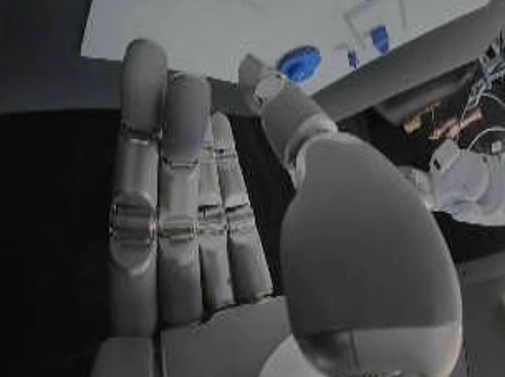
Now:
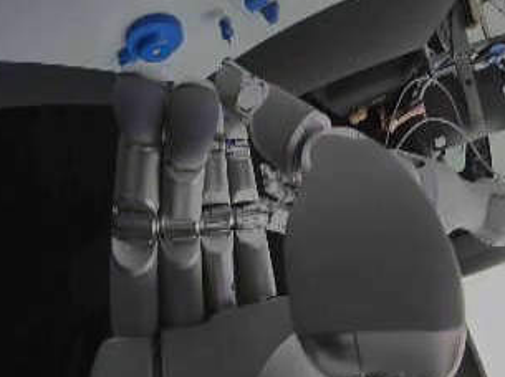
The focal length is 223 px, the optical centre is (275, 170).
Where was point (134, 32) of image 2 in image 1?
[288, 60]
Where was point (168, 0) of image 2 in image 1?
[314, 37]
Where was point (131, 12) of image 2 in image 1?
[288, 45]
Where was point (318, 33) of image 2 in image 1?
[403, 56]
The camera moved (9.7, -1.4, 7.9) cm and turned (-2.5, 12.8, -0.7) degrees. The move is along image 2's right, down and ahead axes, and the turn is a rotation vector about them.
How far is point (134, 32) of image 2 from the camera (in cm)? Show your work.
Match in image 1: (288, 60)
Lens distortion: too large to triangulate
Depth ≈ 17.3 cm
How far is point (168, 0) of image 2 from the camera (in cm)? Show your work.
Match in image 1: (314, 37)
Lens distortion: too large to triangulate
Depth ≈ 16.9 cm
